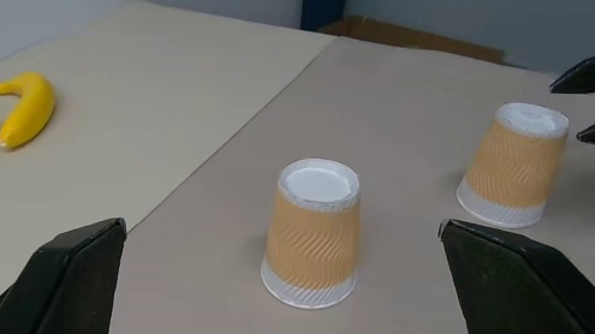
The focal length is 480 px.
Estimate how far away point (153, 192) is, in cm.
42.7
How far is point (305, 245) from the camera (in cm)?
29.8
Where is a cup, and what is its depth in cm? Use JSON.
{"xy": [311, 249], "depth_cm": 29.8}
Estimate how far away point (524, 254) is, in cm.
7.7
